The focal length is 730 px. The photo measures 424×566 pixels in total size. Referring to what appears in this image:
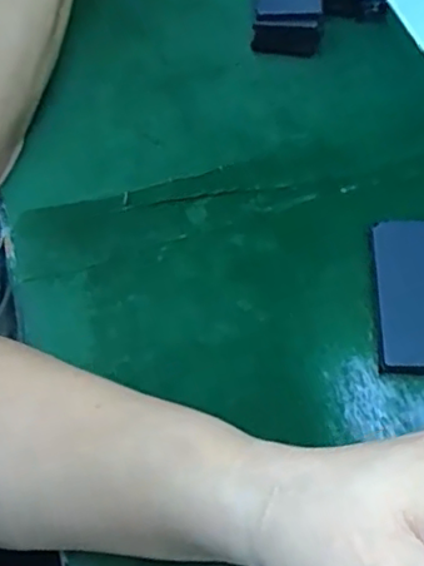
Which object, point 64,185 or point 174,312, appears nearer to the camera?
point 174,312

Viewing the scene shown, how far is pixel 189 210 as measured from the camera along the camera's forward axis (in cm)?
43.4

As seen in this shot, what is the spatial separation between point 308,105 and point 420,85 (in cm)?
7.4

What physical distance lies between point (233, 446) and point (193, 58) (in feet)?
1.134

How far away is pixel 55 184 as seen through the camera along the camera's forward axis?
1.474 feet

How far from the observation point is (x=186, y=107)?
488 mm

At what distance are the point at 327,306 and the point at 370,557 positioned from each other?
0.214m

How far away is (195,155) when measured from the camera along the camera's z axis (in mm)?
458

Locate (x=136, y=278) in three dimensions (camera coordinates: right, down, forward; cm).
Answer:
(-4.2, -0.2, 41.1)

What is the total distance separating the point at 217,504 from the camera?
0.232 m

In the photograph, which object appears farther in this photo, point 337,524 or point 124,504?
point 124,504

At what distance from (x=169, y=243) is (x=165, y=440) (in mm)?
185

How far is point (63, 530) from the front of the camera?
281mm

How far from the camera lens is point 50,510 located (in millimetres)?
273

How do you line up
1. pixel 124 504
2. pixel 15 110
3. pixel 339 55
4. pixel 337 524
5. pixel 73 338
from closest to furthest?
pixel 337 524 → pixel 124 504 → pixel 73 338 → pixel 15 110 → pixel 339 55

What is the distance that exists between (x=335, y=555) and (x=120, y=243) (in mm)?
259

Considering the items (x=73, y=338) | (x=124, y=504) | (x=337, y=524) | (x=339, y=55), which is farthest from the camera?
(x=339, y=55)

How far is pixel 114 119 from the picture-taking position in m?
0.478

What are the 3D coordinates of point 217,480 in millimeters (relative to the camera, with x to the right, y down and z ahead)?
(2, 63, 234)

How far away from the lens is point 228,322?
393 millimetres

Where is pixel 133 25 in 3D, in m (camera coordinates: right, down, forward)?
(-0.057, -0.186, 0.537)

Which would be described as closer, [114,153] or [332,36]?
[114,153]

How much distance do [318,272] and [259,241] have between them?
0.127 ft
